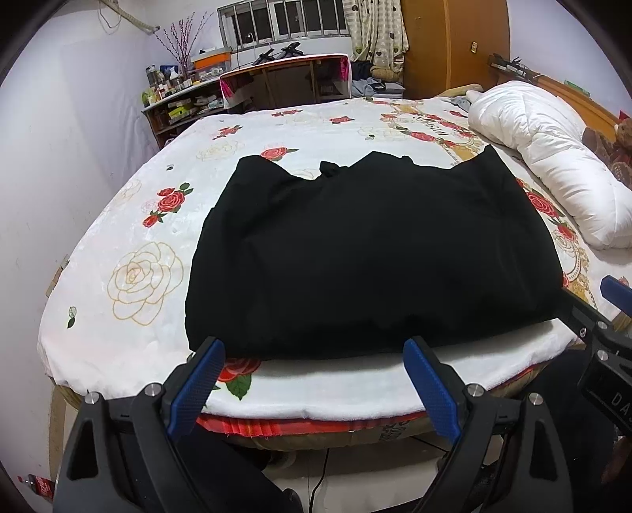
Query: Estimate depth: the surface at x=476, y=135. Measure in centimetres.
Result: 73.9 cm
Query: Who's closer to the camera, the surface at x=214, y=395 or the surface at x=114, y=182?
Result: the surface at x=214, y=395
Query: At what distance from the camera does the surface at x=312, y=360 appear? Measure in centimetres.
Result: 27.1 cm
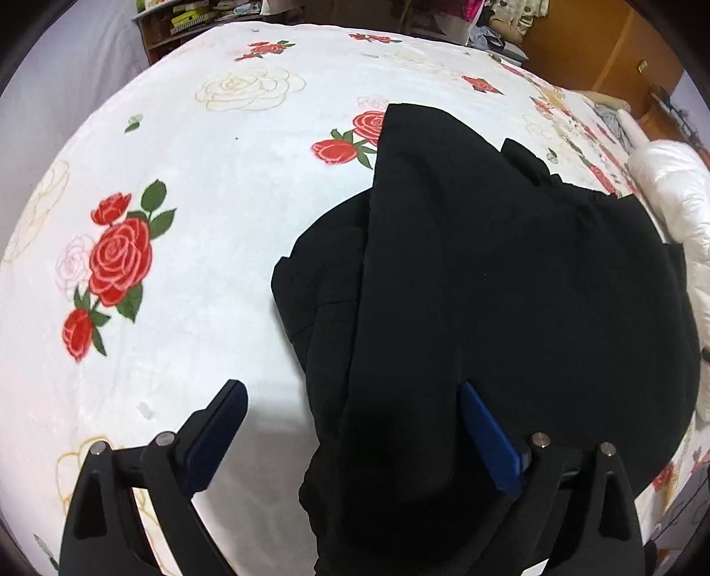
Query: Estimate depth: the surface at x=350, y=89. Measure in centimetres.
Result: 32.7 cm
Query: Who's closer to the camera, the surface at x=529, y=137 or the surface at x=309, y=245?
Result: the surface at x=309, y=245
Query: At what distance from the camera does the surface at x=143, y=174 appear? Measure in centimetres.
Result: 21.8 cm
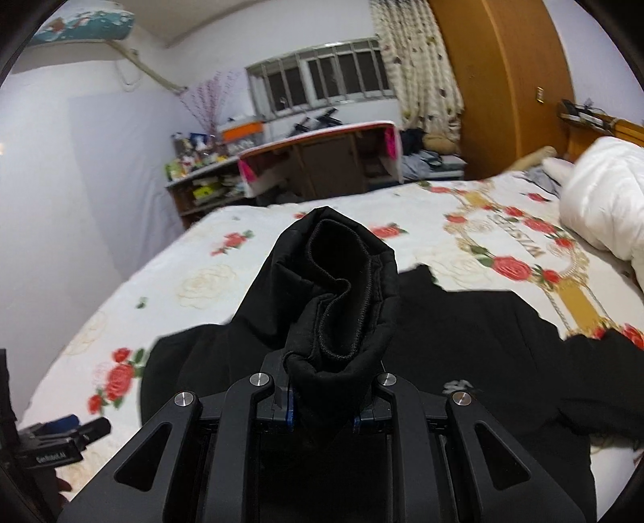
Query: Estimate depth: the surface at x=461, y=95. Measure in centimetres.
Result: 116.1 cm
Query: Who's closer to the camera, the surface at x=334, y=381 or the surface at x=342, y=98?
Result: the surface at x=334, y=381
Query: At what distance from the camera does the surface at x=123, y=355 appear? Measure in centimetres.
Result: 38.0 cm
